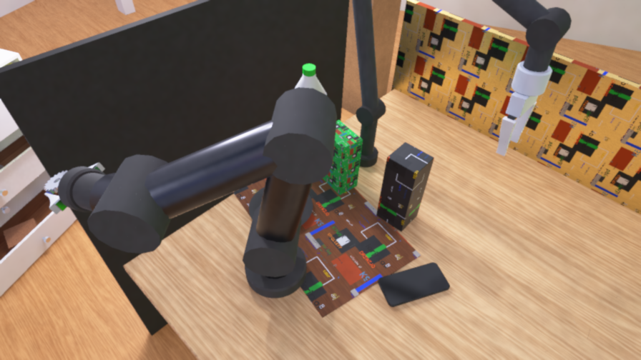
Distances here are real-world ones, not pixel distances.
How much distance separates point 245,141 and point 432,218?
0.617 metres

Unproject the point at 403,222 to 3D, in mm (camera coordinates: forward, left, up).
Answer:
(999, -199, -102)

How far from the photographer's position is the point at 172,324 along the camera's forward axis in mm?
854

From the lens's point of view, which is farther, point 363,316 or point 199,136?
point 199,136

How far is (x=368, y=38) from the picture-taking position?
94.6 centimetres

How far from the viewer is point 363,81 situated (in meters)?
1.014

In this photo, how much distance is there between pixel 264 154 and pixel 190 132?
68.6cm

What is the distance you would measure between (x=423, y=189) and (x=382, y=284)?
241 mm

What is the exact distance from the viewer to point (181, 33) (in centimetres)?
102.9

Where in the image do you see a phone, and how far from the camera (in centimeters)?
(413, 284), 91.8 centimeters

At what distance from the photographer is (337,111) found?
1740mm

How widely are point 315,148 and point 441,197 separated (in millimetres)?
623

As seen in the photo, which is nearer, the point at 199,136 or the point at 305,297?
the point at 305,297

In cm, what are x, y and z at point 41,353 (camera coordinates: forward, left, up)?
(155.5, 103.6, -64.5)

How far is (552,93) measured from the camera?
1.084 metres

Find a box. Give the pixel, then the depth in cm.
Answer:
(403, 185), 92.8 cm

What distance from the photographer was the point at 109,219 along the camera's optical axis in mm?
582

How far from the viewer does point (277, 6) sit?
47.51 inches

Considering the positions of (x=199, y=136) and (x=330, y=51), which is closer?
(x=199, y=136)
